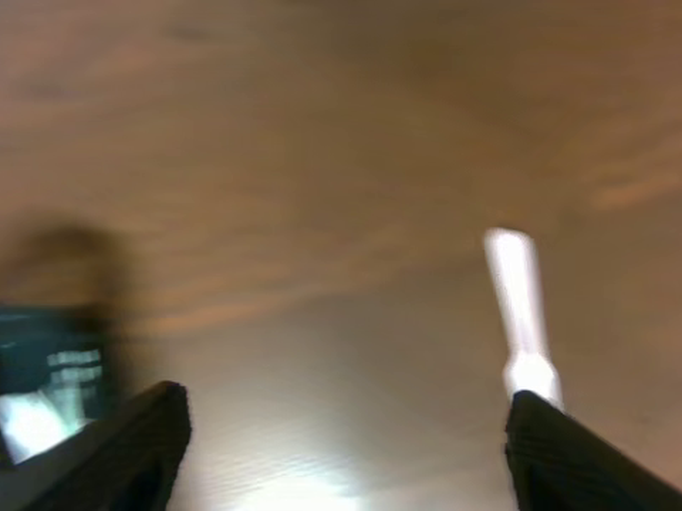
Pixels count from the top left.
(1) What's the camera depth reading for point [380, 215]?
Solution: 15.3in
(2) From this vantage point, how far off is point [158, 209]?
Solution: 15.7in
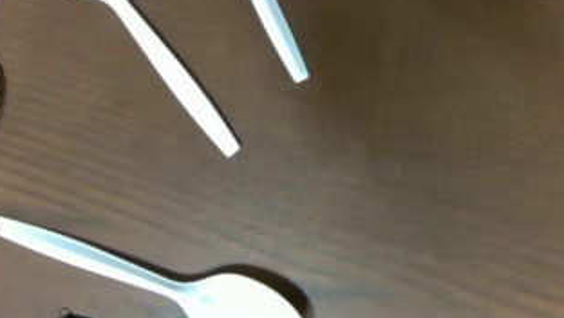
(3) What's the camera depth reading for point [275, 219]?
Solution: 12.0in
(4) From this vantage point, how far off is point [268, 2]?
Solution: 12.1in
